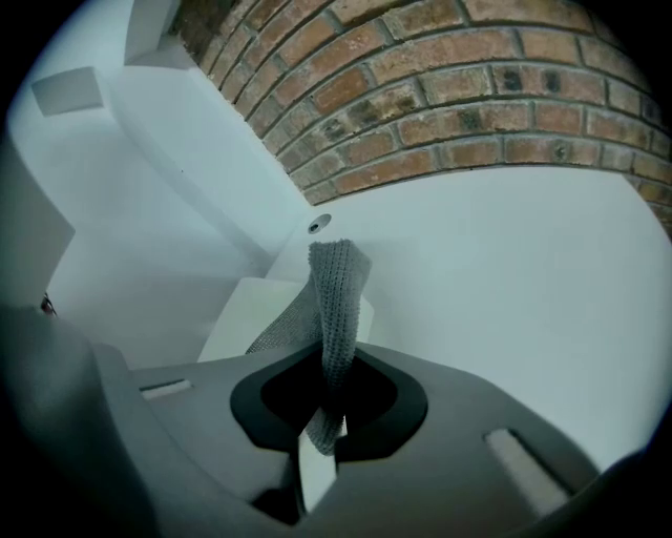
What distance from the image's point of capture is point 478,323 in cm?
11.3

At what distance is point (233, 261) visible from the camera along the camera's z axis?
1.452 feet

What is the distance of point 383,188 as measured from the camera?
31.7cm

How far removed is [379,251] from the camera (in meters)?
0.23

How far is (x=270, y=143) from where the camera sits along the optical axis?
31.7cm

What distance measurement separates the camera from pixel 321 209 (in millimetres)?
410

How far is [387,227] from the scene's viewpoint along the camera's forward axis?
9.64 inches

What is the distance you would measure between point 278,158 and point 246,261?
32.3 centimetres

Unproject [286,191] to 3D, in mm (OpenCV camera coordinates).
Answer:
(-143, -204, 403)

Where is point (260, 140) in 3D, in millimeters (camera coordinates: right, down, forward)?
(-193, -315, 315)

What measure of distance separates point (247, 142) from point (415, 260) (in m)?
0.45

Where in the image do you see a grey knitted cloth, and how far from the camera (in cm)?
(337, 290), 7.5 cm

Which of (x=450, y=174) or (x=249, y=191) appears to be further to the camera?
(x=249, y=191)

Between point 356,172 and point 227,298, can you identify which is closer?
point 356,172

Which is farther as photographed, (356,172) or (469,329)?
(356,172)

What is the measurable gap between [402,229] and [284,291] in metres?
0.19

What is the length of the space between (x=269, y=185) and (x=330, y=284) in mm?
403

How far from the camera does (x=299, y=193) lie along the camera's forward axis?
43.1 cm
